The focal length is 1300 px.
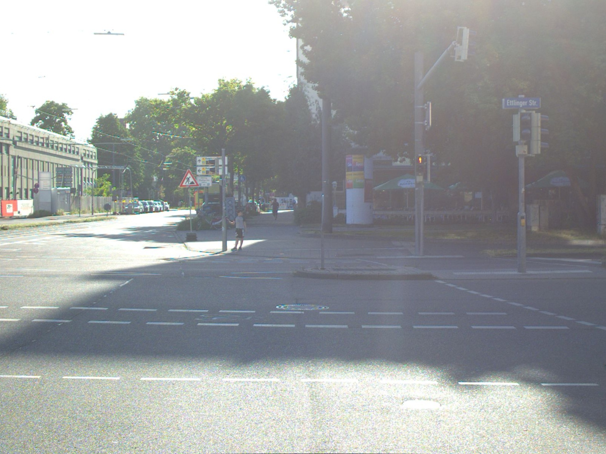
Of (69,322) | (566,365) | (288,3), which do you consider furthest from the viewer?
(288,3)

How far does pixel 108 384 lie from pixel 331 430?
2.70 meters

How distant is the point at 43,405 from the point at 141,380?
1.62 m

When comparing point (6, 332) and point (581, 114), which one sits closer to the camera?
point (6, 332)

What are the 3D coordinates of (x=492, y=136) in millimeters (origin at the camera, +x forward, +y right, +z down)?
(47685, 6981, -3304)

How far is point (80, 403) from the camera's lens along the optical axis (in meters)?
10.1

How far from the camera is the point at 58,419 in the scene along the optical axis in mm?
9408

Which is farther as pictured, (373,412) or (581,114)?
(581,114)

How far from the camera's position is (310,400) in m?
10.4

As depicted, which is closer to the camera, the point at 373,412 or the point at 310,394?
the point at 373,412

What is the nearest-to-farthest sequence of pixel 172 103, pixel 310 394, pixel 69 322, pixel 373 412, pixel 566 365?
1. pixel 373 412
2. pixel 310 394
3. pixel 566 365
4. pixel 69 322
5. pixel 172 103

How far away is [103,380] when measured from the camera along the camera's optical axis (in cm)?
1138

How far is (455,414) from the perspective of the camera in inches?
388

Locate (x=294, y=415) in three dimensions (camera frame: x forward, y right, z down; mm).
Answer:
(9675, -65, 1401)

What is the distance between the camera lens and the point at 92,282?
23684 mm

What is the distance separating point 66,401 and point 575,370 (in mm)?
5111

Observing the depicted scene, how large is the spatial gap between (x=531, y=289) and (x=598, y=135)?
23.4 metres

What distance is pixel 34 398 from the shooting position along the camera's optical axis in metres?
10.4

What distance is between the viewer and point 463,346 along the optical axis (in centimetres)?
1446

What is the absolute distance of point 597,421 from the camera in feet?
31.6

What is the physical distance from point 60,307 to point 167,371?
683cm

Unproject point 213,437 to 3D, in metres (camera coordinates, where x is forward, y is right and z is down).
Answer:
(8.78, -0.60, 1.41)

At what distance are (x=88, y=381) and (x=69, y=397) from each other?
99 centimetres
